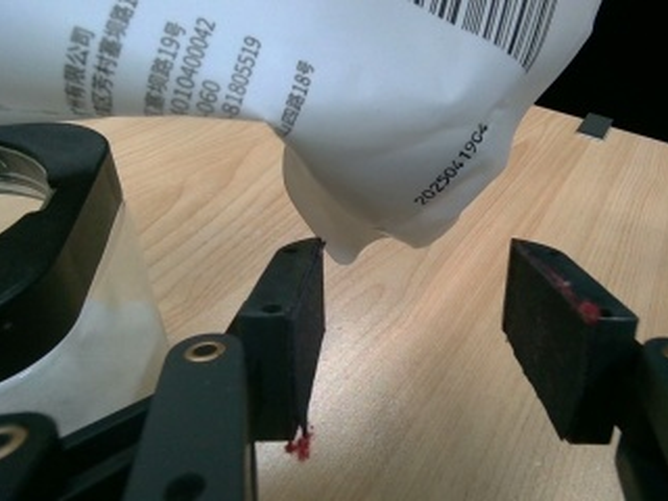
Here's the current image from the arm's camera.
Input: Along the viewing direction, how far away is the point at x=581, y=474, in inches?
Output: 5.3 inches.
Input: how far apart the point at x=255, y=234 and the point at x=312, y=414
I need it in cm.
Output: 10.1 centimeters.
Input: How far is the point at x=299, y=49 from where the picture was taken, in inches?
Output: 2.6 inches.
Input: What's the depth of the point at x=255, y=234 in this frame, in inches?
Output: 8.8 inches.
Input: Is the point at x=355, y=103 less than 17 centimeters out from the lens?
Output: Yes.
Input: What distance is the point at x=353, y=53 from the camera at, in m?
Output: 0.069 meters.
